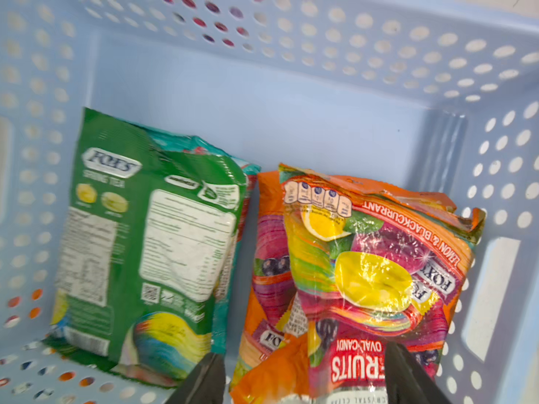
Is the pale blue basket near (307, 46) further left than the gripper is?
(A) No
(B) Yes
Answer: (A) No
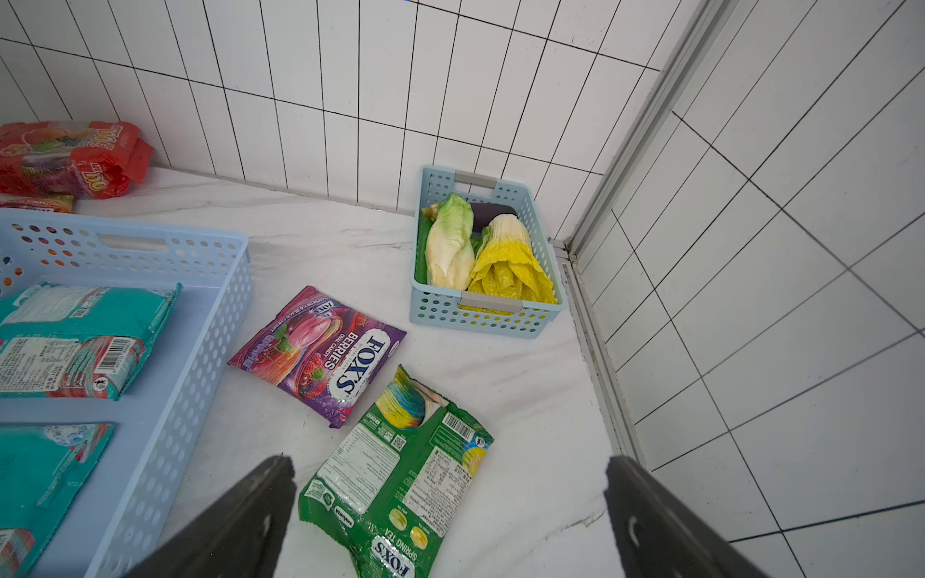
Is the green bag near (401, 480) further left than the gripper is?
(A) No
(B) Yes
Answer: (B) Yes
